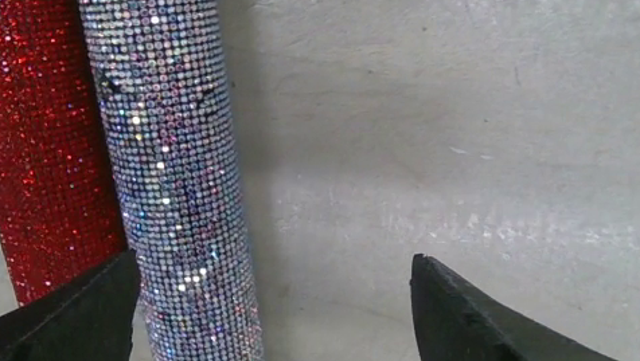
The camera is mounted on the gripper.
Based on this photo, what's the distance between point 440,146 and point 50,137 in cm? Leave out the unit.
12.3

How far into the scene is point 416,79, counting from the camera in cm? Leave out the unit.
18.9

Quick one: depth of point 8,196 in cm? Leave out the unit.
17.3

